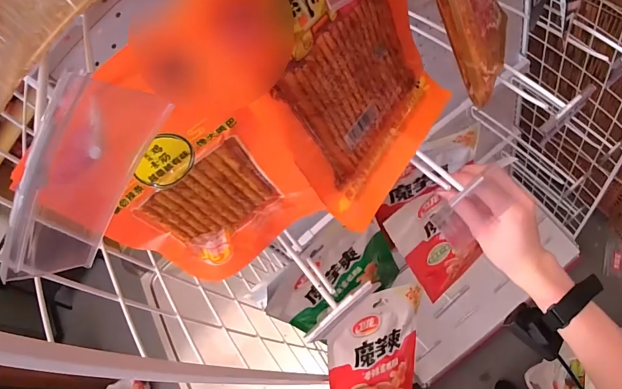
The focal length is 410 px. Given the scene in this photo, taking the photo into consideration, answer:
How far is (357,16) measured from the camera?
0.282 metres

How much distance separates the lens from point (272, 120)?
10.19 inches

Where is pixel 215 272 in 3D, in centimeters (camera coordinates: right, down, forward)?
(-8.4, 6.3, 34.3)

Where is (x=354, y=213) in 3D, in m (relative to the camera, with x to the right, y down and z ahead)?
(0.039, 0.017, 0.370)

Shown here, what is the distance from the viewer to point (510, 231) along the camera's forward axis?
1.152ft

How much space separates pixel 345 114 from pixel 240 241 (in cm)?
13.1

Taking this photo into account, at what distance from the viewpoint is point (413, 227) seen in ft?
1.395

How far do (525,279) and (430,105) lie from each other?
20.4 cm

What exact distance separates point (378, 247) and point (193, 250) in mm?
261

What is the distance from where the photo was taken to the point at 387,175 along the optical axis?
37.6 cm

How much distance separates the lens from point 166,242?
0.302 m

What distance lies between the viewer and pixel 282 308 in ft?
1.434

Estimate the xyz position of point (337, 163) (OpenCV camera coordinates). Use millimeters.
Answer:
(22, -26, 335)

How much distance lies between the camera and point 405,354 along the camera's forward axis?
1.671 ft

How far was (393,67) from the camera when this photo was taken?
1.130 feet
